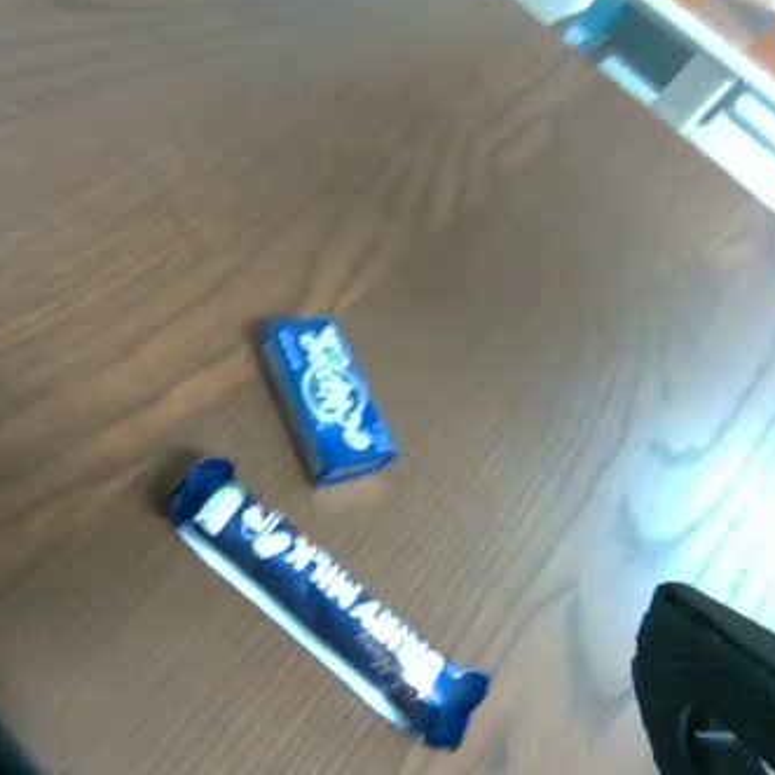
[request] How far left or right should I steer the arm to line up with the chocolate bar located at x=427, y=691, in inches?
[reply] 2.1 inches to the right.
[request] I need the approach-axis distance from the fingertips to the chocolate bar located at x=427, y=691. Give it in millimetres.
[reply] Around 131 millimetres.
